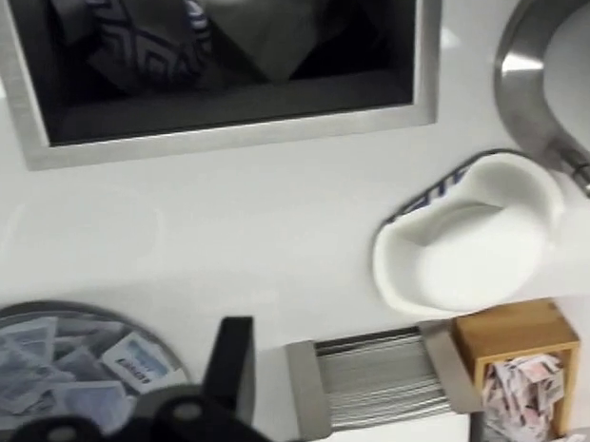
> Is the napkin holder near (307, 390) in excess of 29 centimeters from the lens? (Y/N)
Y
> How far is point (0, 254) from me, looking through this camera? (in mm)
516 millimeters
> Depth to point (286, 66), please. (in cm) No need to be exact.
66 centimeters
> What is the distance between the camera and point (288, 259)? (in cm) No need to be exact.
55 centimeters
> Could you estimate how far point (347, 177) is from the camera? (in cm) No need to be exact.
52 centimeters
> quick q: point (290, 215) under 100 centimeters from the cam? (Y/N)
Y
